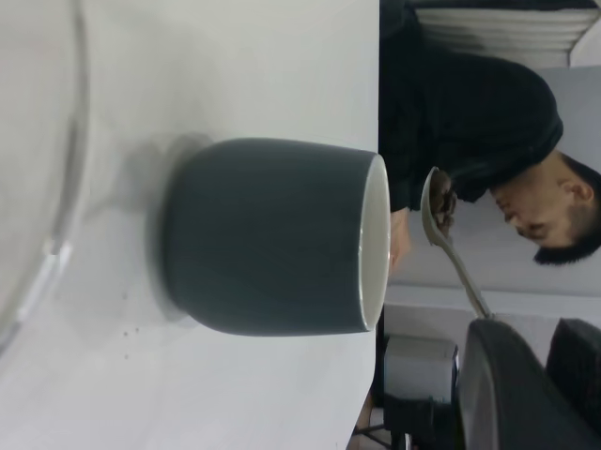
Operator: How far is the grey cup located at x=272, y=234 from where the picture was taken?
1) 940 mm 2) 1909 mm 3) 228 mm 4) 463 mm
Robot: 3
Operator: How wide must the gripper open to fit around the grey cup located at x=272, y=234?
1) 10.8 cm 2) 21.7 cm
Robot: 1
